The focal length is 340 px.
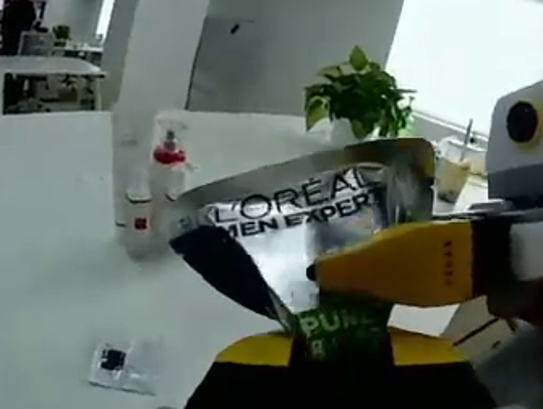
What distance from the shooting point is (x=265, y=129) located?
53.01 inches

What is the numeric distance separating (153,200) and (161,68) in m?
2.66

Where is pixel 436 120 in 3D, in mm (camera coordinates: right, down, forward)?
(1196, -603, 2234)

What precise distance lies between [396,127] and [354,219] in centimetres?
113.1

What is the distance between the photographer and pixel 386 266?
0.10m

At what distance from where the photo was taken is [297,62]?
2876 millimetres

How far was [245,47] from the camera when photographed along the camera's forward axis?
3208 mm

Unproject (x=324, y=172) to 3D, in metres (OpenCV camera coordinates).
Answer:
(0.018, -0.011, 0.117)

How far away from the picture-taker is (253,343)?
100mm

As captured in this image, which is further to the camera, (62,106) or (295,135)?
(62,106)

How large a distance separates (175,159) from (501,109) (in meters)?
0.37

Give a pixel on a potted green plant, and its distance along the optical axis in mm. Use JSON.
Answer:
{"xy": [357, 101], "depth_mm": 1082}

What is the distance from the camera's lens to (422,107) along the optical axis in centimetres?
232.1

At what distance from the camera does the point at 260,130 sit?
1303 mm

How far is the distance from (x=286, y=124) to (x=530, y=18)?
1950 mm

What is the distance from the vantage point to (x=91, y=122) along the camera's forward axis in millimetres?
934

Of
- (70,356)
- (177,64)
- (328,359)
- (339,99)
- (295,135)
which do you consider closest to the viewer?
(328,359)

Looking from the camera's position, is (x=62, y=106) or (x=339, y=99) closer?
(x=339, y=99)
